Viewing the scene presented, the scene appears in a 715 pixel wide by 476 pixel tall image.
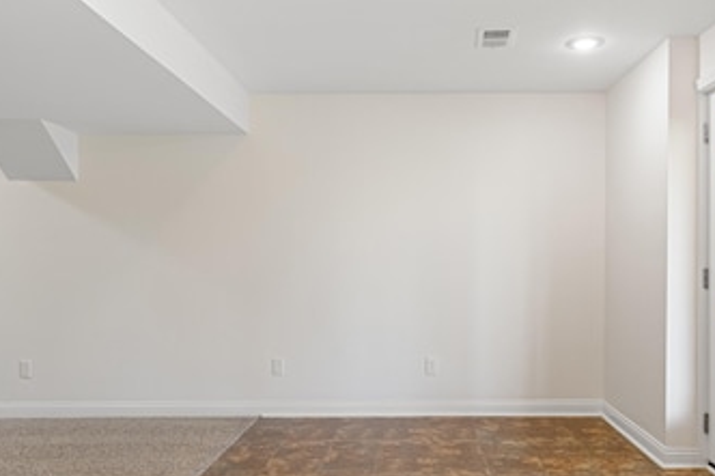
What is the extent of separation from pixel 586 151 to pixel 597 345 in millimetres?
1489

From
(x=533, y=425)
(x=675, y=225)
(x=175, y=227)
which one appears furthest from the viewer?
(x=175, y=227)

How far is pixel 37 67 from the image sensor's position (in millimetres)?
3347

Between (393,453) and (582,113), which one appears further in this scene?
(582,113)

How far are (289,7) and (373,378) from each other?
8.75 ft

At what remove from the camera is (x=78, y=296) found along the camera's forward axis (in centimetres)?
481

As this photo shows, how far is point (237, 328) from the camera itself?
4.62 m

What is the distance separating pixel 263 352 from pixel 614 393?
263 cm

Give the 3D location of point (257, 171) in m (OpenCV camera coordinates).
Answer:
(-0.73, -0.50, 4.66)

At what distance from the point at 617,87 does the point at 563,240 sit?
1169mm

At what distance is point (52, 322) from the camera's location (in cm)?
482

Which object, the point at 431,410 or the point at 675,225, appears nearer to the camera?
the point at 675,225

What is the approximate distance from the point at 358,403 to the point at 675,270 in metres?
2.47

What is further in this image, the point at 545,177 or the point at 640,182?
the point at 545,177

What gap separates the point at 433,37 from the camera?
133 inches

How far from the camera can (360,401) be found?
4.45 metres

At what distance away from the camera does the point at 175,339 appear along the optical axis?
468cm

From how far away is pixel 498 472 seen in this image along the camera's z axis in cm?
314

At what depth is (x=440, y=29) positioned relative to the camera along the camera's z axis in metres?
3.25

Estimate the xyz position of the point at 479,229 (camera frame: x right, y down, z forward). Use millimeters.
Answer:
(952, -60, 4410)

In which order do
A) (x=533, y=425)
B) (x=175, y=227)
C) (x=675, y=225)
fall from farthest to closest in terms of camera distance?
(x=175, y=227) → (x=533, y=425) → (x=675, y=225)

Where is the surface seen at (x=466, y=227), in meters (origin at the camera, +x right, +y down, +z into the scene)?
(0.85, -0.08, 4.42)

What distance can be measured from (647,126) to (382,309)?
2264mm
